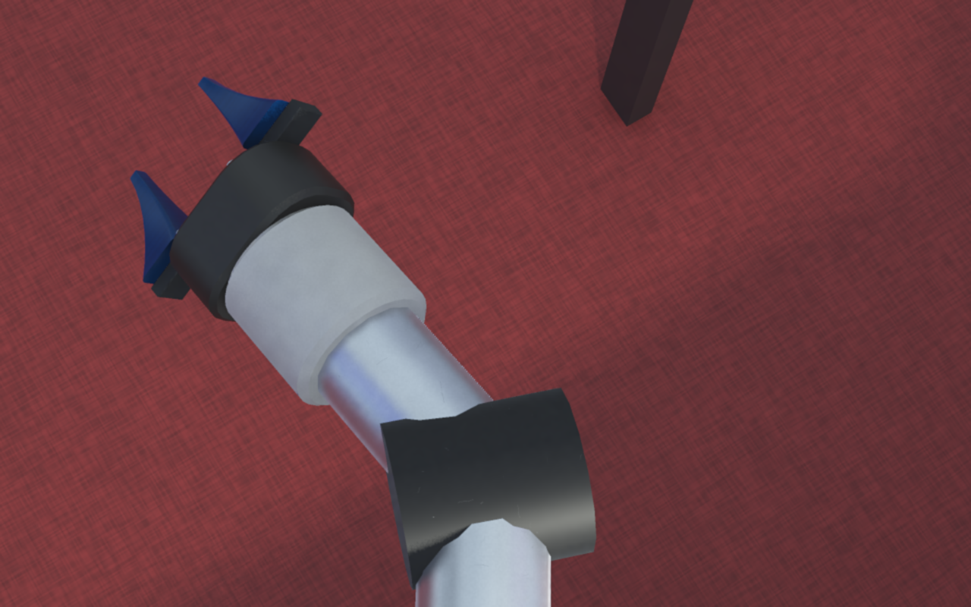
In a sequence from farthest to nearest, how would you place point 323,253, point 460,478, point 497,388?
point 497,388
point 323,253
point 460,478

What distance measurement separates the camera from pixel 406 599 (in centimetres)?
159.3

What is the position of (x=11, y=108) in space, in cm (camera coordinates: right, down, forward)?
(-49.1, -20.2, 171.9)

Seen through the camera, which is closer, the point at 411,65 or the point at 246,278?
the point at 246,278

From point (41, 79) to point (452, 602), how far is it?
1308 mm

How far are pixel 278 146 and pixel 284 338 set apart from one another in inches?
3.05

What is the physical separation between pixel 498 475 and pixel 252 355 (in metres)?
1.122

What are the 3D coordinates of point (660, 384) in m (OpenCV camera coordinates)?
(0.176, 0.081, 1.671)

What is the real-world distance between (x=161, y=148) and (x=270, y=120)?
1115 millimetres

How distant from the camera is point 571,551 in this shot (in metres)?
0.578

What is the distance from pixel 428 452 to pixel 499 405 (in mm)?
33

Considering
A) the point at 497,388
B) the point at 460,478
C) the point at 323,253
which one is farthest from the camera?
the point at 497,388

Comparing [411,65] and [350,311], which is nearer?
[350,311]

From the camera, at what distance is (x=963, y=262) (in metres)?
1.728

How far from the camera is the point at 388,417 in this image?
58.3 cm

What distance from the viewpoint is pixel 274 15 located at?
5.798ft

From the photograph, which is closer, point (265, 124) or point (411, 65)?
point (265, 124)

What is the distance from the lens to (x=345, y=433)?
163.8 centimetres

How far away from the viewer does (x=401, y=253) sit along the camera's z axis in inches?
66.79

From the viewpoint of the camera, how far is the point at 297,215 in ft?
2.011

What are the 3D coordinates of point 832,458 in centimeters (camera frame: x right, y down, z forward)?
(34.7, 15.5, 165.8)

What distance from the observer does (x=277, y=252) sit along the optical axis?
605 mm

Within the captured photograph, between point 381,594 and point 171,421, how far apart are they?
267 mm
